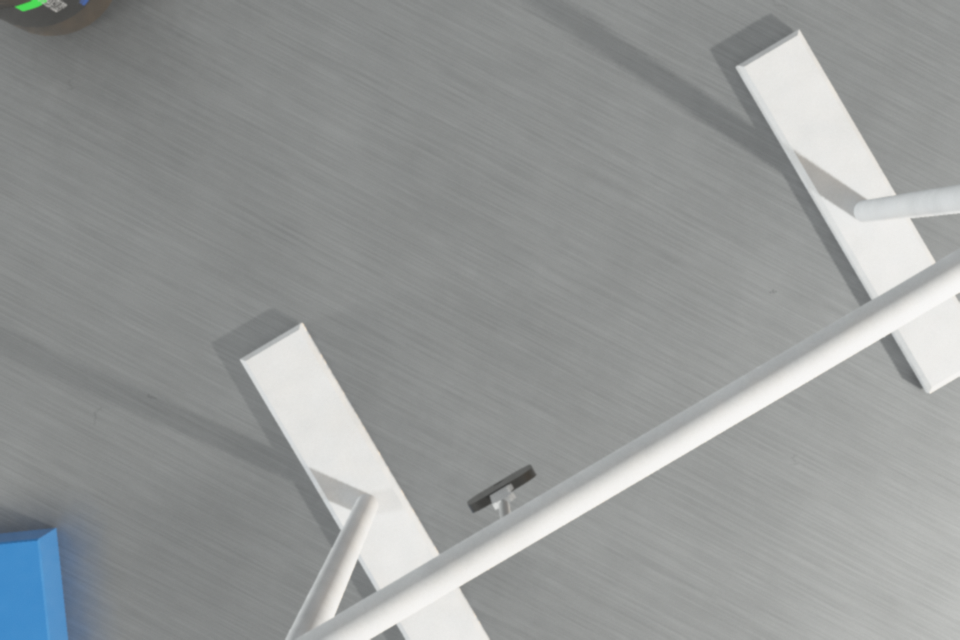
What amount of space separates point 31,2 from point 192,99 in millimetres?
126

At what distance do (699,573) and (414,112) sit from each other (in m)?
0.23

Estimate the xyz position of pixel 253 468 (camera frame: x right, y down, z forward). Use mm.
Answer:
(-96, 63, 1052)

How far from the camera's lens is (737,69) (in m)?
1.04

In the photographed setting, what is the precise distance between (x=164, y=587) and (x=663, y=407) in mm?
226

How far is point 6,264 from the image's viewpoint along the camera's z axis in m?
1.05

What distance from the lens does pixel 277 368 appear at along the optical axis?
40.90 inches

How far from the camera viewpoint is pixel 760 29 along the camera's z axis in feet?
3.44

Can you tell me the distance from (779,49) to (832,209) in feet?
0.23

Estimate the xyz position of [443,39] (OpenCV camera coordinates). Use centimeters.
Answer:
(-1.5, -11.9, 104.8)

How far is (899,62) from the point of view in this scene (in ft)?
3.44

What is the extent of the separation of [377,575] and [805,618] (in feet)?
0.60

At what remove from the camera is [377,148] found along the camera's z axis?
1049 mm

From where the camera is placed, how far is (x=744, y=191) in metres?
1.05

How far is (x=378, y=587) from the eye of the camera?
1.04m

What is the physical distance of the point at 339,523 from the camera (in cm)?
104.1

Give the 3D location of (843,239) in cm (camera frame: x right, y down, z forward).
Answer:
(15.3, -3.4, 103.9)

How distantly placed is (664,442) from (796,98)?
1.437 feet

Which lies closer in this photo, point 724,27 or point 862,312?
point 862,312

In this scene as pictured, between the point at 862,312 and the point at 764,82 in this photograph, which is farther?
the point at 764,82
